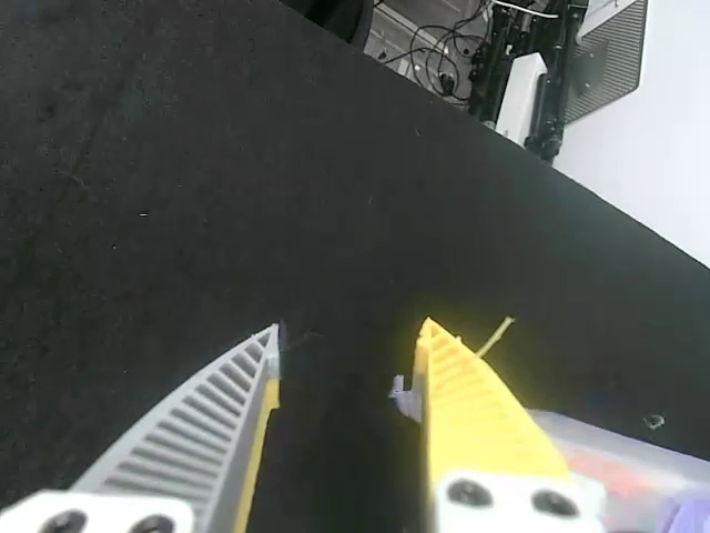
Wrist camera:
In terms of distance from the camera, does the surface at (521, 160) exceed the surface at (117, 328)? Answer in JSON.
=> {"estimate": true}
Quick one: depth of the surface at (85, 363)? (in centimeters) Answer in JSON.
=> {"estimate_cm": 29.1}
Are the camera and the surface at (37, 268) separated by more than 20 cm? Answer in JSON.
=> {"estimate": true}
